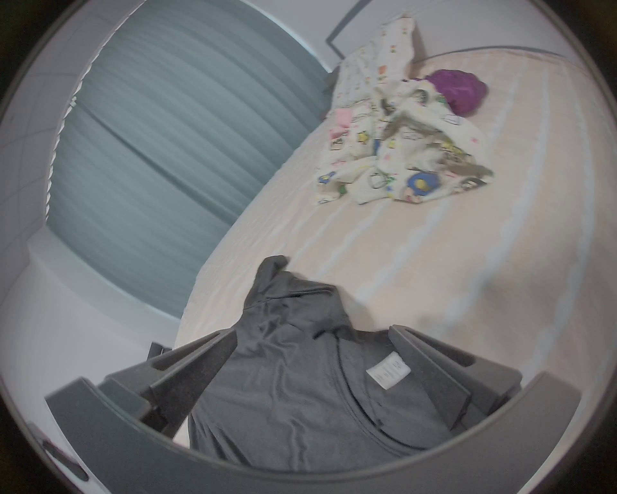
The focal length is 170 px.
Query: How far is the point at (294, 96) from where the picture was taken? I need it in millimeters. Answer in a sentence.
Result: Measured from the camera, the point at (294, 96) is 1102 millimeters away.
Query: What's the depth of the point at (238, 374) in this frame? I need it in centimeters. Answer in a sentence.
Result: The z-distance from the camera to the point at (238, 374) is 23.0 centimeters.
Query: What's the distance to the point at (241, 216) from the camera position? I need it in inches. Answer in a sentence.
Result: The estimated depth of the point at (241, 216) from the camera is 42.3 inches.
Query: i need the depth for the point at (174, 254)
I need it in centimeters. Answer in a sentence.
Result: In this image, the depth of the point at (174, 254) is roughly 148.1 centimeters.
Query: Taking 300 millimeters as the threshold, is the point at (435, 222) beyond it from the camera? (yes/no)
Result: No
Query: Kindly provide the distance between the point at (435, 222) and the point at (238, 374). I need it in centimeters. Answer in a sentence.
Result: The segment joining the point at (435, 222) and the point at (238, 374) has a length of 36.3 centimeters.
